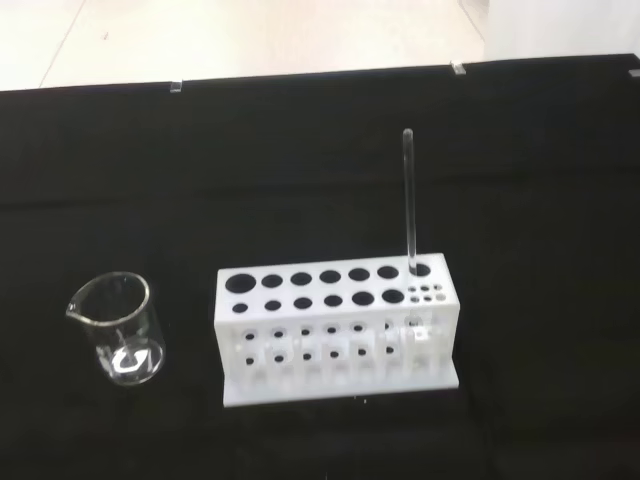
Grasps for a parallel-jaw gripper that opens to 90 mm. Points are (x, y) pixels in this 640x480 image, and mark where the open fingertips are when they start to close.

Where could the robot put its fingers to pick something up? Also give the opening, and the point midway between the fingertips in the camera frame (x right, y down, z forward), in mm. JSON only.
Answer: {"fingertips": [[67, 337], [161, 301]], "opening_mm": 90, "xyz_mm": [-200, 76, 593]}

